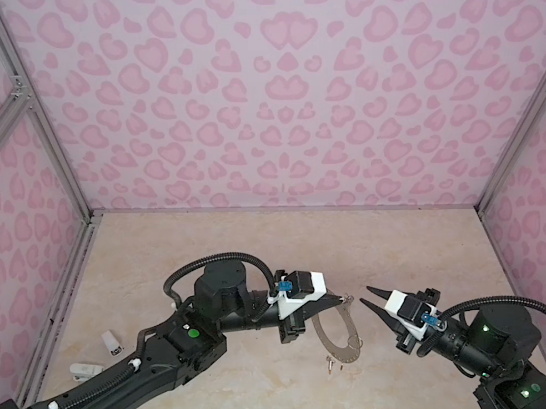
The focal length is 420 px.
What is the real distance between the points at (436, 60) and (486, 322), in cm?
67.0
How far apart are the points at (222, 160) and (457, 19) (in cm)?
63.2
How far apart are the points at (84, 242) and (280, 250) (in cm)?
56.7
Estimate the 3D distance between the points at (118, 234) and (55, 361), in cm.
38.9
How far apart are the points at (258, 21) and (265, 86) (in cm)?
14.5
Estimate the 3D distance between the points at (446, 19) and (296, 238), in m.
0.617
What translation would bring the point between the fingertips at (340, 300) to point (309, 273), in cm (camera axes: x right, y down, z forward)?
-5.9, -4.9, -9.6
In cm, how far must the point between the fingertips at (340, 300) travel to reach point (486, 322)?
20.8
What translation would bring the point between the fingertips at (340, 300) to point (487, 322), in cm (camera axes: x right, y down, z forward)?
15.6, 0.9, -14.1
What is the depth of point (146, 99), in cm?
99.9
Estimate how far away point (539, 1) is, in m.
0.842
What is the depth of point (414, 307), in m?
0.527
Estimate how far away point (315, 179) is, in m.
1.191
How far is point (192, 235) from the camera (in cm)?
118.6
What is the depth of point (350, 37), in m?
0.903
